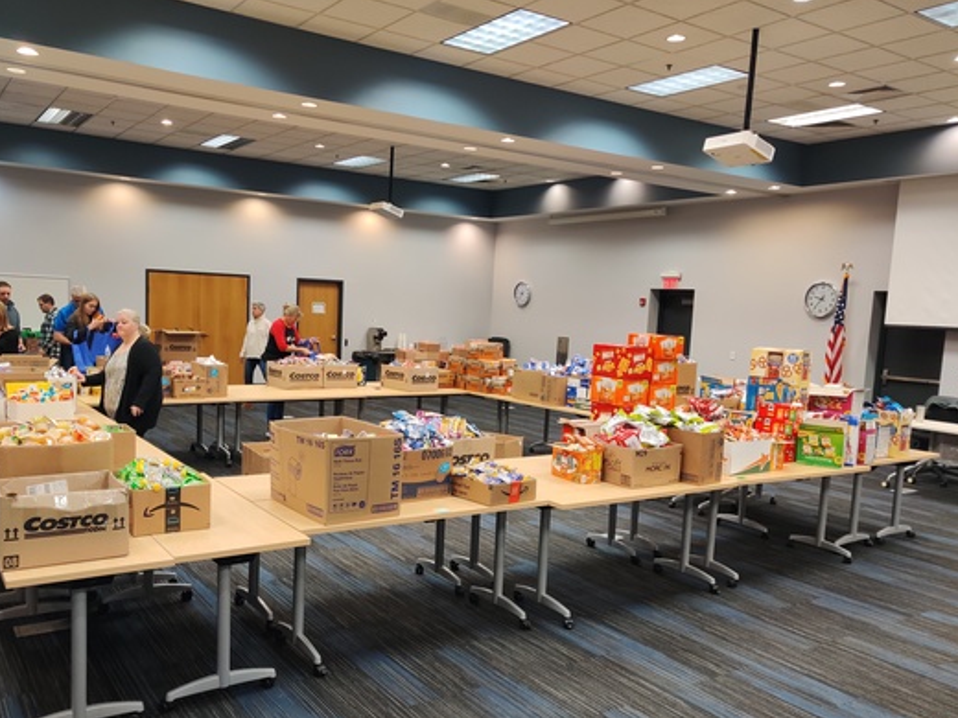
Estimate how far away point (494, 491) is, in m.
4.537
